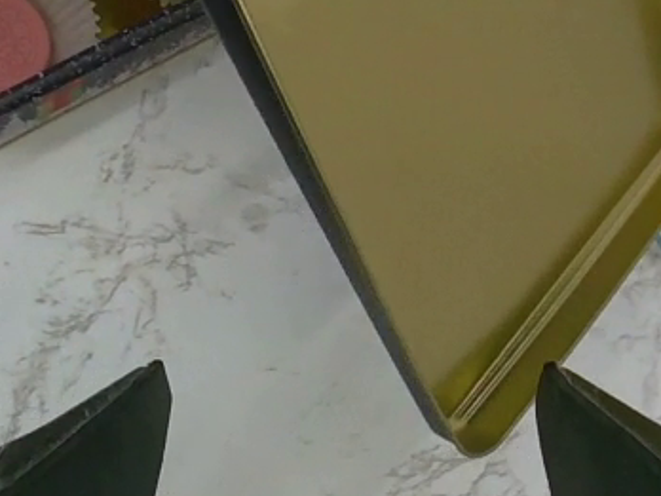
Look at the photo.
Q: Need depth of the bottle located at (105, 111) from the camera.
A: not in this picture
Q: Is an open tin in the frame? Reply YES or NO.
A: YES
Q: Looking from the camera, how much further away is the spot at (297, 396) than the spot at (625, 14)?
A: approx. 87 mm
